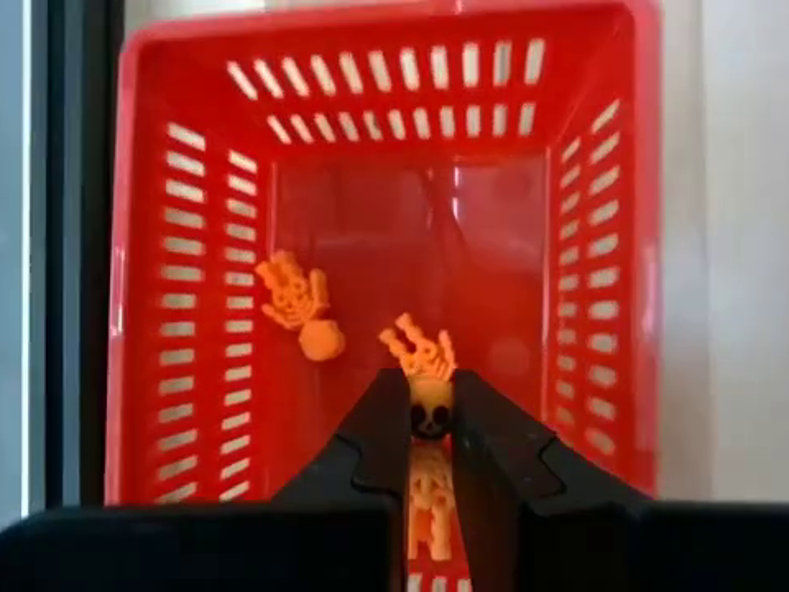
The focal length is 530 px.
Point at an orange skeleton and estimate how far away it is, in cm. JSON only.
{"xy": [298, 305], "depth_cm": 15.5}
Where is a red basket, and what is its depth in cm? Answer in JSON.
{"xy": [406, 140], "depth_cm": 15.4}
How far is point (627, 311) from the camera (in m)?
0.101
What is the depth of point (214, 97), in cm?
13.3
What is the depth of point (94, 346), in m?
0.170
